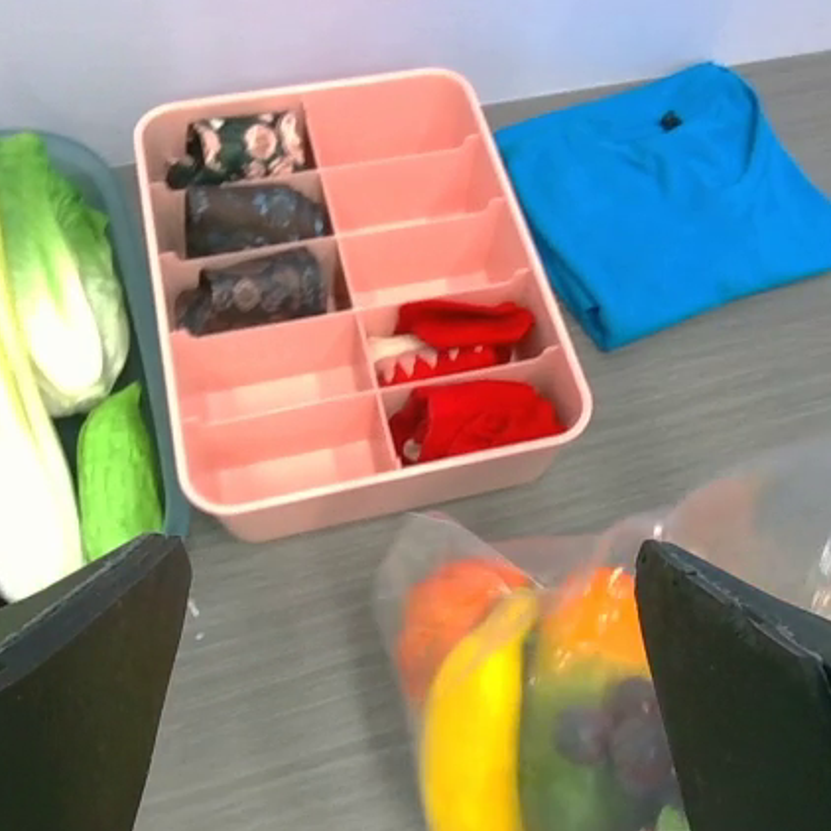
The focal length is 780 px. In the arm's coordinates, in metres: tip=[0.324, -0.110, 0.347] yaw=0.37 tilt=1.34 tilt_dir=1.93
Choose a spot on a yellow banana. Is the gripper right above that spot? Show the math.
Yellow banana: at (471, 717)
Where the gripper would land: (390, 749)
Gap right in the image ≈ 0.029 m
Gap up in the image ≈ -0.006 m (measured parallel to the ground, though from here the point appears above the landing spot)
Image right, in the arm's axes = (cos(yaw), sin(yaw)) = (cos(0.37), sin(0.37)) = (0.932, 0.362)
Image up, in the arm's axes = (-sin(yaw), cos(yaw)) = (-0.362, 0.932)
Move = gap right × image right + gap up × image up = 0.029 × (0.932, 0.362) + (-0.006) × (-0.362, 0.932) = (0.029, 0.005) m
Goal = tip + move = (0.324, -0.110) + (0.029, 0.005) = (0.353, -0.105) m
Length of the move = √(0.029² + 0.005²) = 0.029 m
Lined up (within 0.02 m)? 0.029 ≥ 0.02, so no
